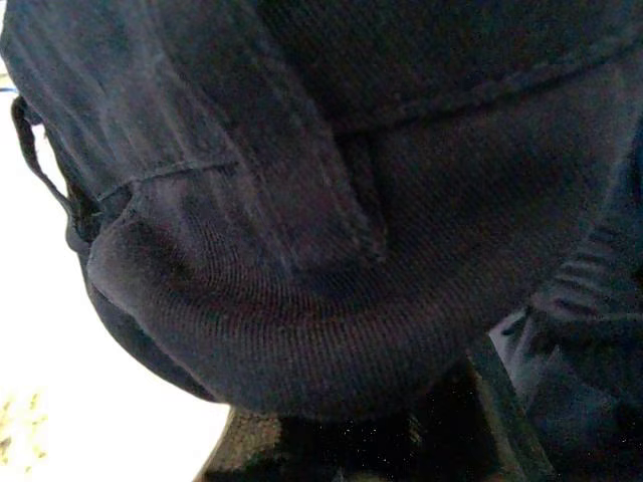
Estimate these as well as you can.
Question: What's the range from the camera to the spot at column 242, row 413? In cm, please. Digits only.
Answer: 6.3

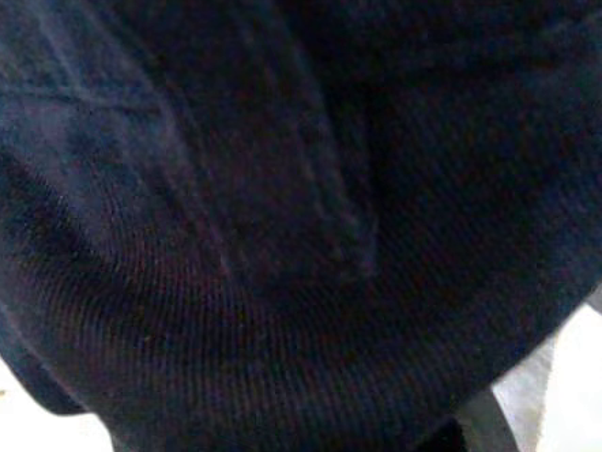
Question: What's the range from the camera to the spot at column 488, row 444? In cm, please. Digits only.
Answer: 6.5

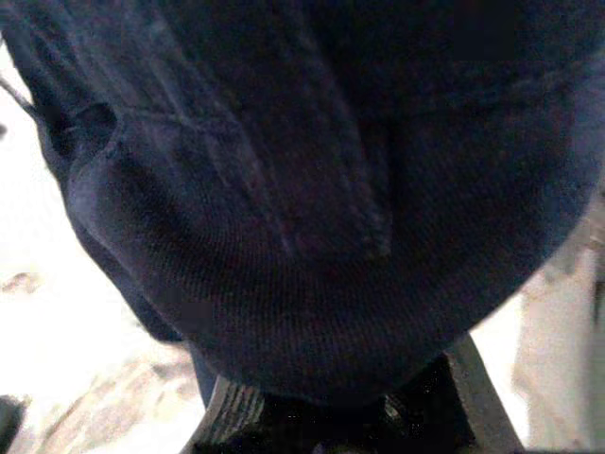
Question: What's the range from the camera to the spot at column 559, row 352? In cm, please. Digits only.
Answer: 80.7

